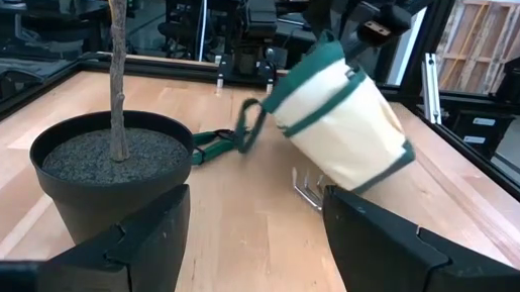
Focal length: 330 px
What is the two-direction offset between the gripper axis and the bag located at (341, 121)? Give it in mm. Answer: 101 mm right, then 33 mm down.
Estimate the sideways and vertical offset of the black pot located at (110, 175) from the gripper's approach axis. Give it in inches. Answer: 3.8 in left, then 2.1 in down.
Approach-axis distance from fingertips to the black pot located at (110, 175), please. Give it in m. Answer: 0.126 m.
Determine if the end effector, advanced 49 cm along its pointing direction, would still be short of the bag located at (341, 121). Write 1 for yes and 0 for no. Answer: 0
